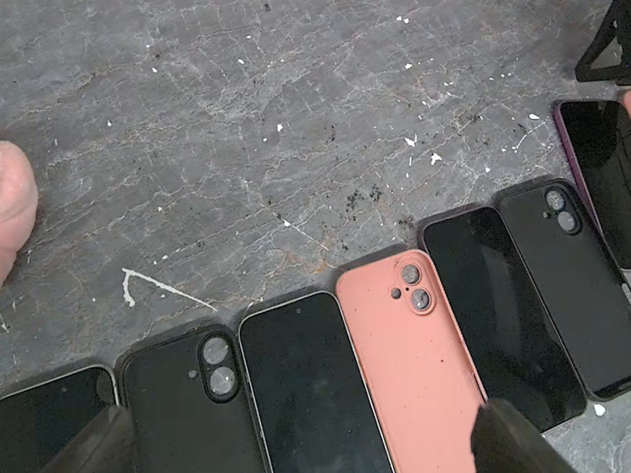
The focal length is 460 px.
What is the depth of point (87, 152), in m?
0.342
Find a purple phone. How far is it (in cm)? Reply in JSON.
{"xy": [616, 181], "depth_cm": 39.5}
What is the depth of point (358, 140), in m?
0.378
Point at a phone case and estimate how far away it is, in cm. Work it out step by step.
Location: (413, 356)
Opposite edges: (373, 404), (474, 370)
Apparent span = √((474 − 373)² + (404 − 370)²) = 107 px
Physical span ≈ 7.3 cm
Distance = focal length × physical span ÷ apparent span = 460 × 7.3 ÷ 107 = 31.4 cm
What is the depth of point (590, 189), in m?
0.389
